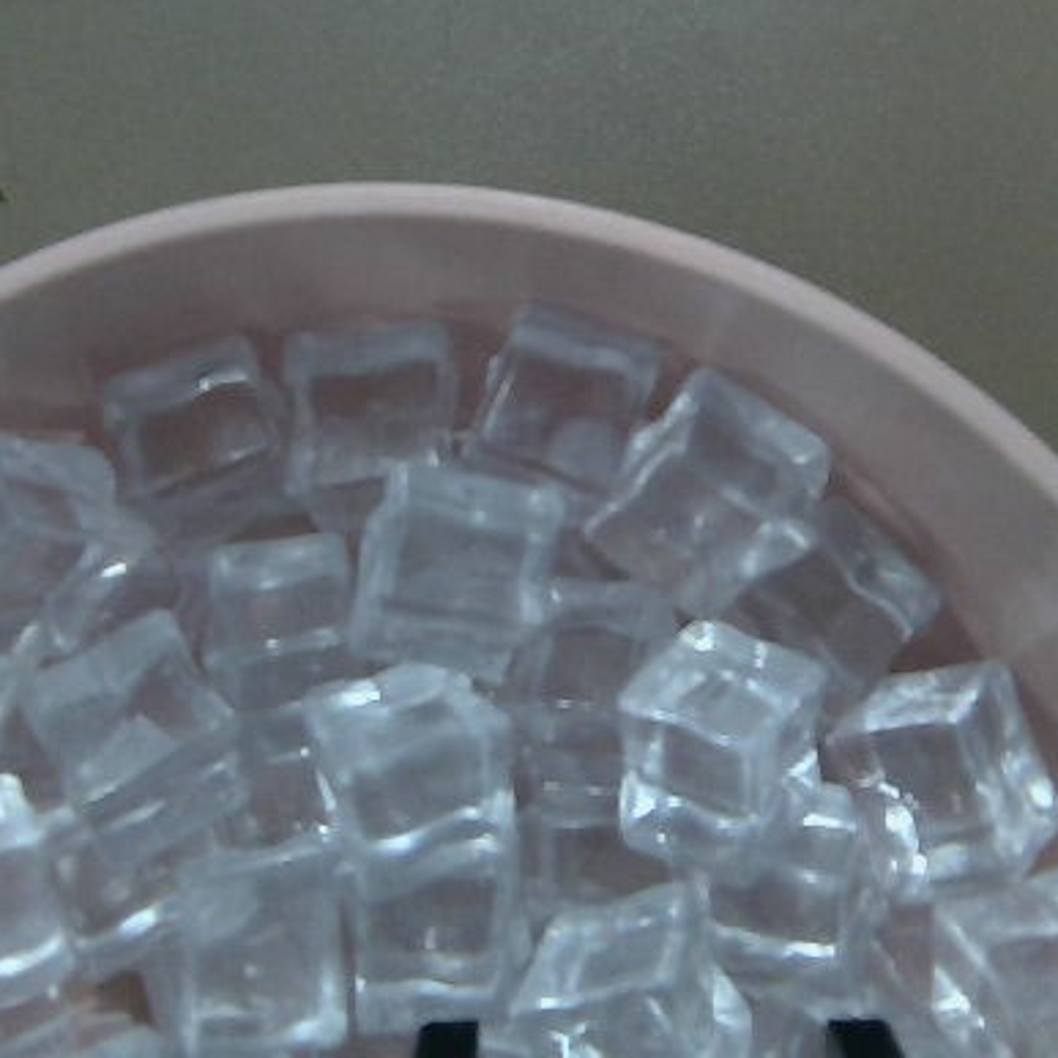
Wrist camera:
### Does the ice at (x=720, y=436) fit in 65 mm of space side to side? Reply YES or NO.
YES

